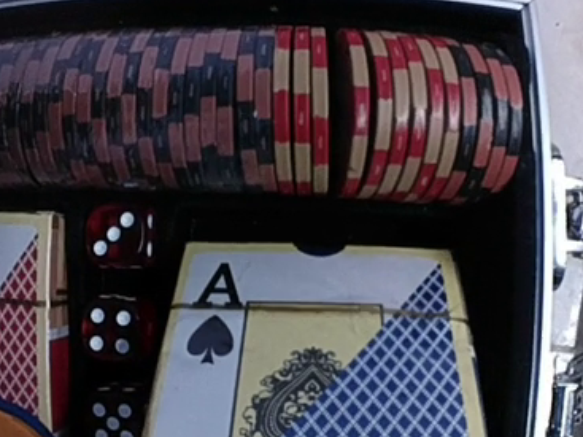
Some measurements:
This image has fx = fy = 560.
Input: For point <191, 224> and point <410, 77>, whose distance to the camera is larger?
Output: Point <191, 224>
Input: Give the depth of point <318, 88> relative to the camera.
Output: ~4.4 in
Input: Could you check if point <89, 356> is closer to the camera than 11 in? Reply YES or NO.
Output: YES
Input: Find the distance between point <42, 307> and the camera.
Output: ~5.0 in
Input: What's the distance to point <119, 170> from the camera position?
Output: ~4.7 in
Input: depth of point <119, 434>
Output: ~5.0 in
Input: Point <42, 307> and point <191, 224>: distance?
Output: ~1.7 in
